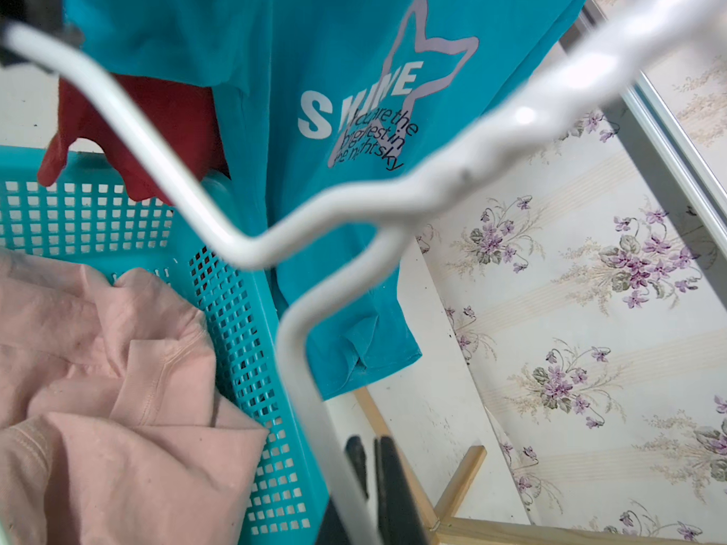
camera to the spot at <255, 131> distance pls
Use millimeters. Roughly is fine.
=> 230
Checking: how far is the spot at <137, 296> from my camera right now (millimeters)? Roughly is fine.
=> 279
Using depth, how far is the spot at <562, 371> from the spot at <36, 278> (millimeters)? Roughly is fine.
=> 633
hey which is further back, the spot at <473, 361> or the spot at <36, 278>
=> spot at <473, 361>
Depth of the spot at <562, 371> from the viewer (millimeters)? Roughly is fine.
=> 550
